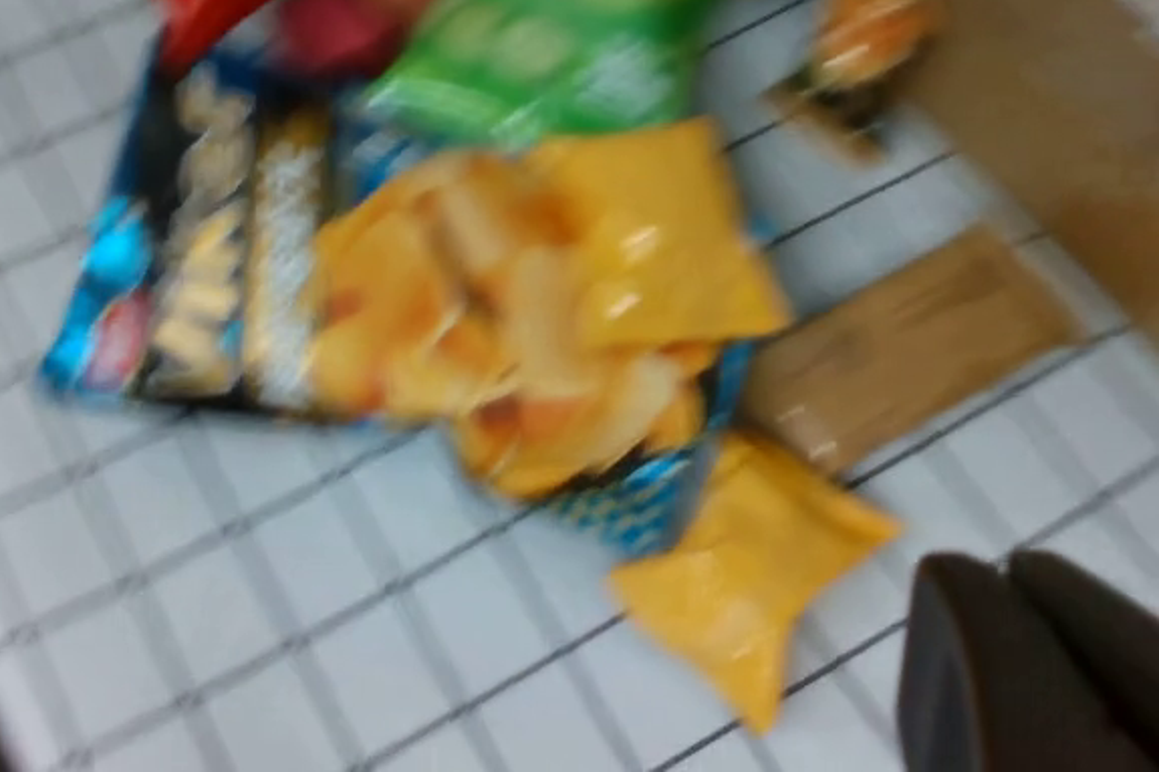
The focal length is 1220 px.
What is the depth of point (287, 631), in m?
0.432
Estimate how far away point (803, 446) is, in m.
0.444
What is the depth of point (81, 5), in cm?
53.3
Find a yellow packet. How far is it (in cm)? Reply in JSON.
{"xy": [746, 561], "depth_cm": 41.1}
